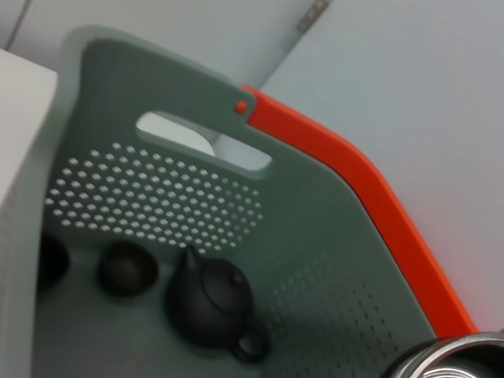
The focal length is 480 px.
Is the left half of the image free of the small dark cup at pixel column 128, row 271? no
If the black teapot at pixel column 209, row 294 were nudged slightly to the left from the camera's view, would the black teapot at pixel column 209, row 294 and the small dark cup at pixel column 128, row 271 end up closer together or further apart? closer together
